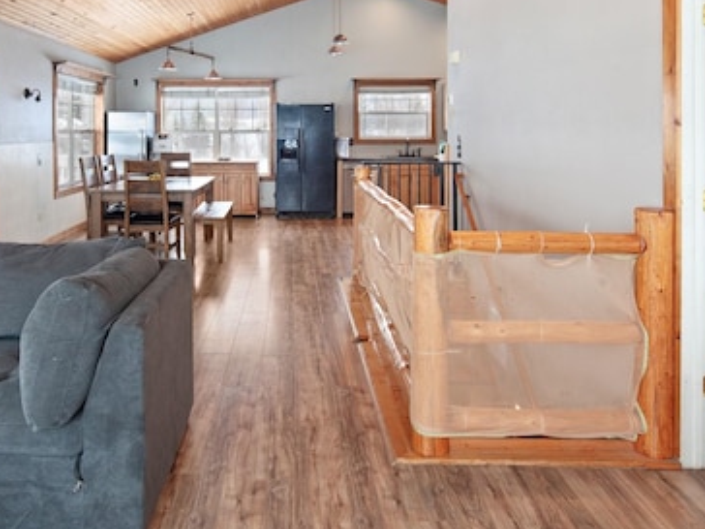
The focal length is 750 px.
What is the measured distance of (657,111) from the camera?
9.81 ft

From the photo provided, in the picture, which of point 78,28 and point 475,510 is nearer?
point 475,510

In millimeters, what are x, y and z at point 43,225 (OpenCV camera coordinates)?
(-3489, -432, 8150)

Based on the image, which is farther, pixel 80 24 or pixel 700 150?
pixel 80 24

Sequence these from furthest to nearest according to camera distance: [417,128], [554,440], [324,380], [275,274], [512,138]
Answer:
[417,128] > [275,274] > [512,138] > [324,380] > [554,440]

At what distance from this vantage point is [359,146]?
38.7 ft

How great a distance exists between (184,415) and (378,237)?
1.75 m

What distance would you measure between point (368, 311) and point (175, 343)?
108 inches

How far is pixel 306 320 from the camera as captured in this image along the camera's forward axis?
16.9 feet

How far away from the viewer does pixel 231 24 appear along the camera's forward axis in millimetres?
11387

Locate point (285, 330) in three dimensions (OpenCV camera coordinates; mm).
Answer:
(-440, 424, 4872)

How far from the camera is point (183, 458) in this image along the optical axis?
9.52ft

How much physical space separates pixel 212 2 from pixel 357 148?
138 inches

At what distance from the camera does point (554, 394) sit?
333cm

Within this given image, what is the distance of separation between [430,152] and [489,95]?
21.3 feet

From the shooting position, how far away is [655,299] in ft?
9.66

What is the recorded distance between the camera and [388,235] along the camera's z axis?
383 cm

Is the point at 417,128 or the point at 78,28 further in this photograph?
the point at 417,128

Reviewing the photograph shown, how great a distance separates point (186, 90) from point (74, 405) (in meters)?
10.2

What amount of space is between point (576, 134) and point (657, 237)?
1.04 metres

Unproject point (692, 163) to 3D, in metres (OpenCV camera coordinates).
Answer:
(1.25, -0.38, 2.87)

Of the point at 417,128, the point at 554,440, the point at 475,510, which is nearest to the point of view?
the point at 475,510

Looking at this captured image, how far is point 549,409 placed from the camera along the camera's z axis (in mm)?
3049
